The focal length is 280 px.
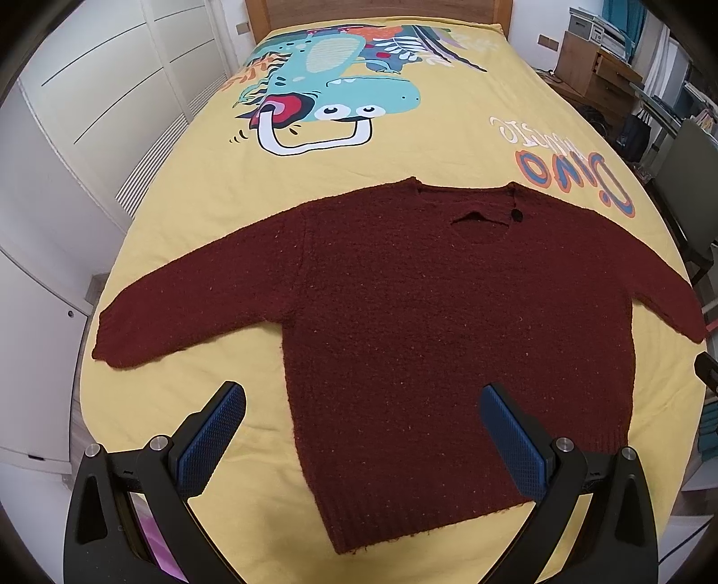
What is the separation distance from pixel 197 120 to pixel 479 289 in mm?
1011

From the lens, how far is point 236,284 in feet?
1.18

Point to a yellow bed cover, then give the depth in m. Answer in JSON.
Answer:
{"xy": [448, 148], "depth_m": 0.463}

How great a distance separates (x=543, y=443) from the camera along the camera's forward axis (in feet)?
0.21

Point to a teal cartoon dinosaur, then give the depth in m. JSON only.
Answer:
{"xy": [340, 90], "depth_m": 0.616}

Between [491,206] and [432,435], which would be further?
[491,206]

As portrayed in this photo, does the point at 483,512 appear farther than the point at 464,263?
No

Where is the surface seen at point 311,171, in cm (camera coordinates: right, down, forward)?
(-9.2, -24.1, 45.8)

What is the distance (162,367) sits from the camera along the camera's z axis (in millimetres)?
328

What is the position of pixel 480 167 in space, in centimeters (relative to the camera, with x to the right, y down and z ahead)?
(22.1, -25.4, 43.7)

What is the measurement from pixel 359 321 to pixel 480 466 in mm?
221

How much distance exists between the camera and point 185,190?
0.50 meters

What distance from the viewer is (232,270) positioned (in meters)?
0.37

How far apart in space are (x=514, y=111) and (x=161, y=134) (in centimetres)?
140.0

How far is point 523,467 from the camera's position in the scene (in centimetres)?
6.6

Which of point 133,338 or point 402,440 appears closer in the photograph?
point 402,440

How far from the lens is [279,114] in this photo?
1.851ft

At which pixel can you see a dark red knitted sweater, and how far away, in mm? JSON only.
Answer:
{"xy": [448, 337], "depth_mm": 309}

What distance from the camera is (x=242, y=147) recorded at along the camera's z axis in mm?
528

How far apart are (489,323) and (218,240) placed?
1.357ft
